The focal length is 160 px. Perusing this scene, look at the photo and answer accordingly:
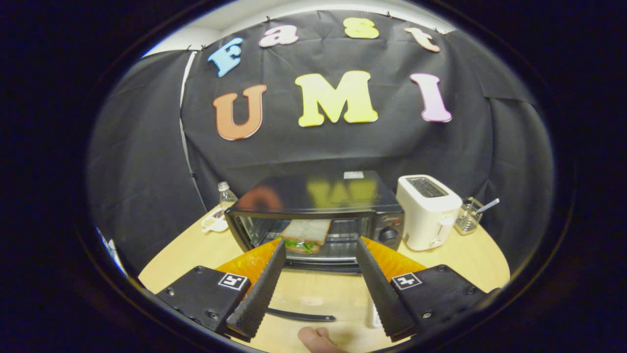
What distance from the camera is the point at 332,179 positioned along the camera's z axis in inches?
16.65

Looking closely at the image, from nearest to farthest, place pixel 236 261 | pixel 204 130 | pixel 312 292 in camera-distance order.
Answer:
pixel 236 261 < pixel 312 292 < pixel 204 130

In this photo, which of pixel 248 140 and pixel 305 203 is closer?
pixel 305 203

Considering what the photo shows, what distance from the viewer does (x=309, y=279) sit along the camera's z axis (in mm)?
274

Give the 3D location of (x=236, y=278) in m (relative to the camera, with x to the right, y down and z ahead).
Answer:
(-0.046, 0.065, 0.066)

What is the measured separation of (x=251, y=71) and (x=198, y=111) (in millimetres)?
444

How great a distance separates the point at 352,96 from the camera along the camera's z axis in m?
0.601

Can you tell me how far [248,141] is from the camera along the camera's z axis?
2.383 ft

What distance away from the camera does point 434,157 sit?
0.588 meters

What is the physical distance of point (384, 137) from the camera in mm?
625

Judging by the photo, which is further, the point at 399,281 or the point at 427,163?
the point at 427,163

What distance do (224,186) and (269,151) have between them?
1.234 ft

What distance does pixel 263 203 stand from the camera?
0.313 metres

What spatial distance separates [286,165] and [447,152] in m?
0.815

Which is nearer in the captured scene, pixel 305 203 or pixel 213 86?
pixel 305 203

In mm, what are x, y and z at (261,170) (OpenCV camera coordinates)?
(-270, -54, 763)

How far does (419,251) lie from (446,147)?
1.930 ft

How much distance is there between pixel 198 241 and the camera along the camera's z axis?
42.0 cm

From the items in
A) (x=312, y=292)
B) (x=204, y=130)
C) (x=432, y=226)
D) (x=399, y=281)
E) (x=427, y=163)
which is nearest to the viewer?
(x=399, y=281)

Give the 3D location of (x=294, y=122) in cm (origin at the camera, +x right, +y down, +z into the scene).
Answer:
(-9.4, -29.8, 67.1)

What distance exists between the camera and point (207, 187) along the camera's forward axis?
855 millimetres

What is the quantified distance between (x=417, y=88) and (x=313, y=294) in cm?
93.3

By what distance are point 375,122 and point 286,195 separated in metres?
0.539
